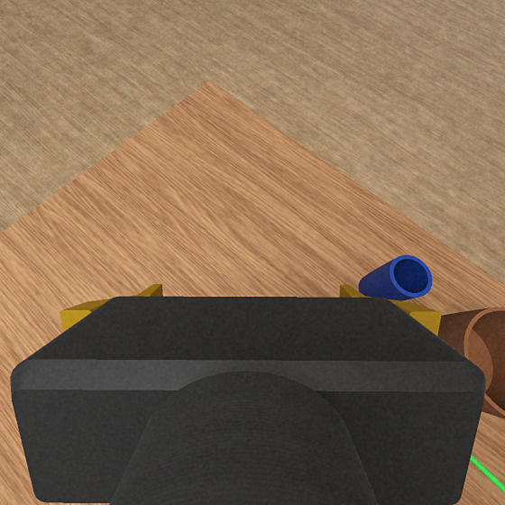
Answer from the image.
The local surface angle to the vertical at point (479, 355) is 90 deg.
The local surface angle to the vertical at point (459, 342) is 1 deg.
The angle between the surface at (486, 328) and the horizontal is 88 deg.
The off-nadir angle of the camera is 20 deg.
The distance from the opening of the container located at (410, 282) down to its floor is 5.3 centimetres.
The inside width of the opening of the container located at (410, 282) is 2.7 centimetres.
